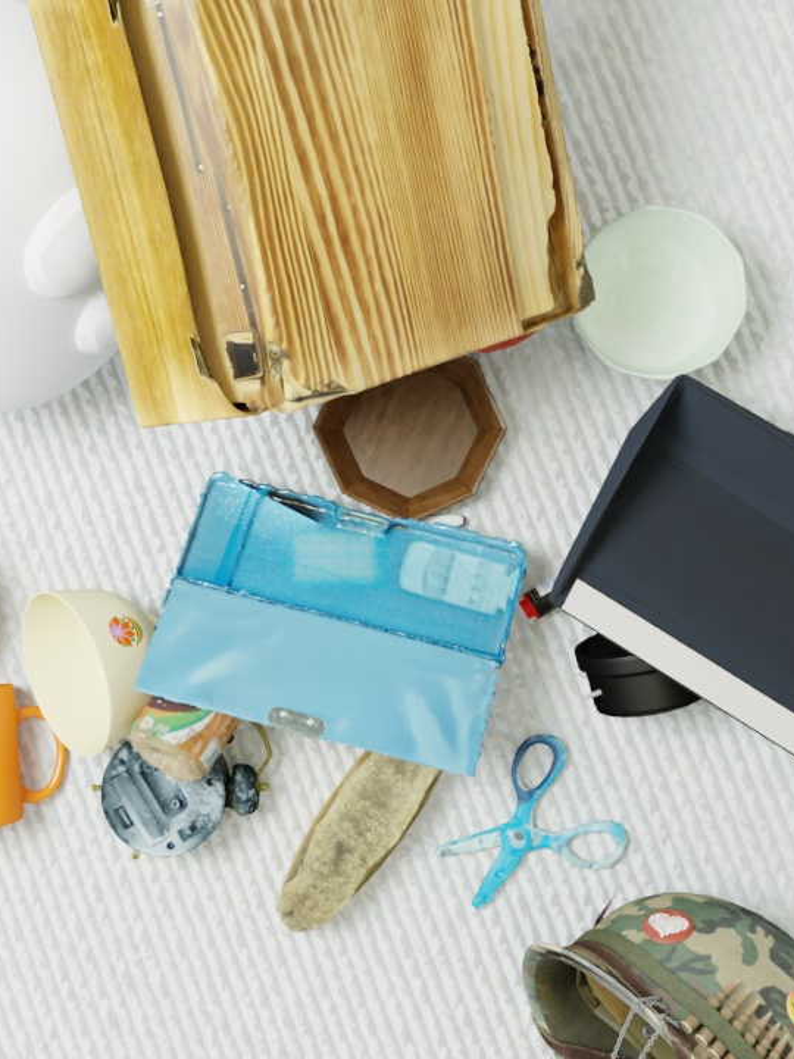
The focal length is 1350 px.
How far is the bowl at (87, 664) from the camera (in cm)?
94.3
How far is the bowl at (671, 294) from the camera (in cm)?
92.2
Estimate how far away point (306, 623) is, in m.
0.882
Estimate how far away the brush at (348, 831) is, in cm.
94.3
